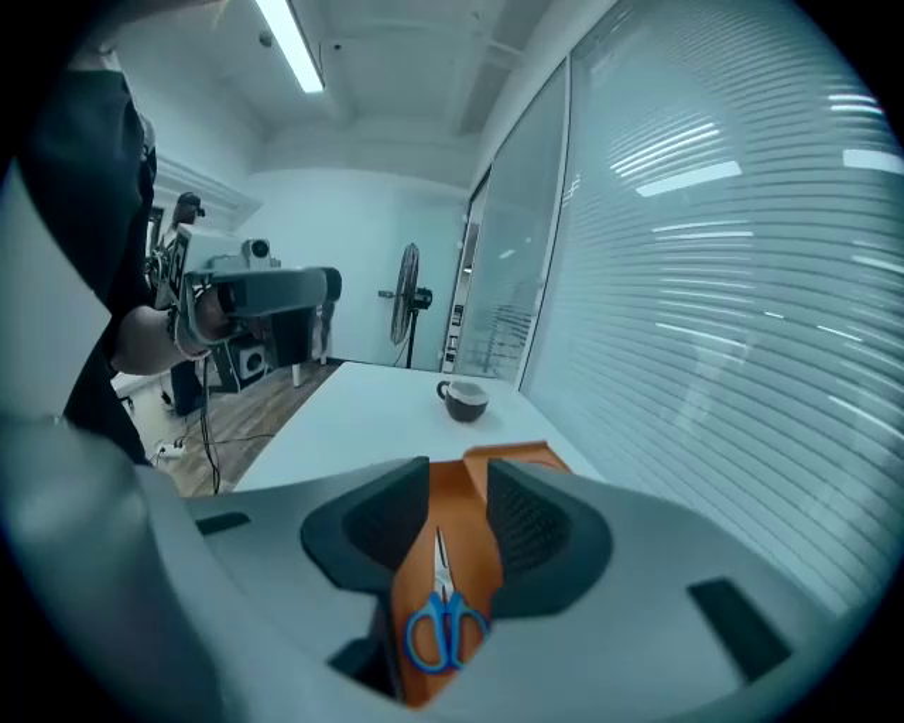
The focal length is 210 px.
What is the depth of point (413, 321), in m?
1.54
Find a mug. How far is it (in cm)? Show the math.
Pixel: (466, 400)
Edge pixels: (444, 400), (488, 403)
Span in pixels = √((488 - 444)² + (403 - 400)²) = 44 px
Real span ≈ 9.7 cm
Depth = focal length · real span / span in pixels = 210 · 9.7 / 44 = 46.3 cm
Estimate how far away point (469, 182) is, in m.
2.03
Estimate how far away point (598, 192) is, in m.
0.43
